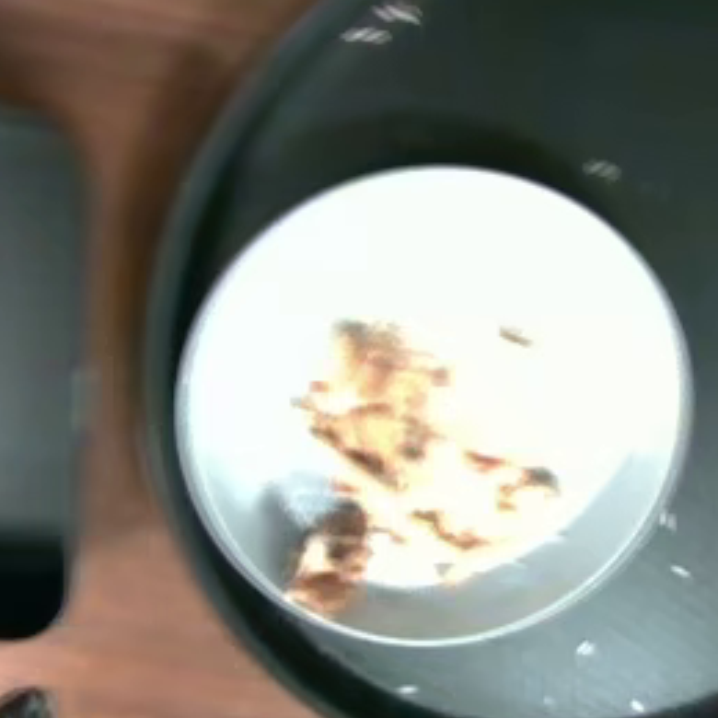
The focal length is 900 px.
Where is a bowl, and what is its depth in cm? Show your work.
Pixel: (451, 252)
Endpoints: (178, 405), (689, 405)
Size in pixels = 689 - 178 = 511 px
Actual size: about 19.4 cm
Depth = focal length * actual size / size in pixels = 900 * 19.4 / 511 = 34.2 cm
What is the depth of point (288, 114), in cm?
30.8
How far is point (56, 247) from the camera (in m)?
0.316
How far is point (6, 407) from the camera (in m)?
0.332
